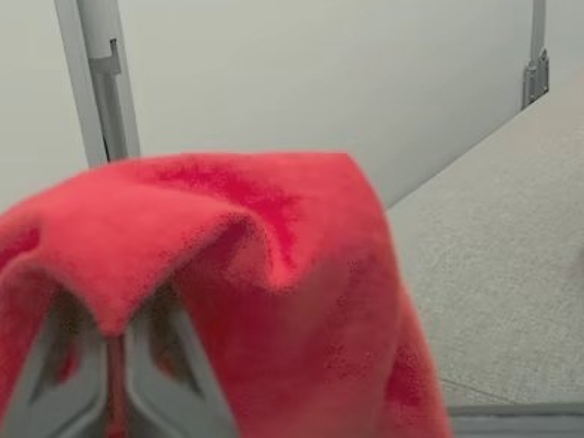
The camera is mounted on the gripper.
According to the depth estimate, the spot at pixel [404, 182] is 124.6 centimetres from the camera.
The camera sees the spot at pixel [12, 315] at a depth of 9.1 centimetres.
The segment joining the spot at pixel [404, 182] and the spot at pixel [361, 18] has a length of 31.0 centimetres.
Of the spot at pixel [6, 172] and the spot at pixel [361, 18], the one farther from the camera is the spot at pixel [361, 18].
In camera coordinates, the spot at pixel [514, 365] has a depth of 44.7 centimetres.
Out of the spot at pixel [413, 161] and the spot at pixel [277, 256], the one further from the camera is the spot at pixel [413, 161].
